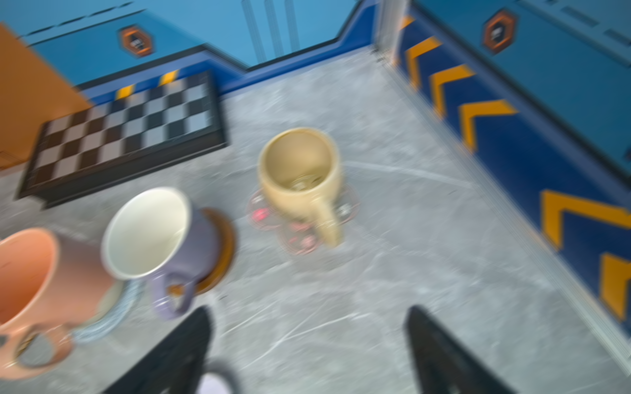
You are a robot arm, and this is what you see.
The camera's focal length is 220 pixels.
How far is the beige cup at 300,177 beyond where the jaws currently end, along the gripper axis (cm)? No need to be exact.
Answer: 23
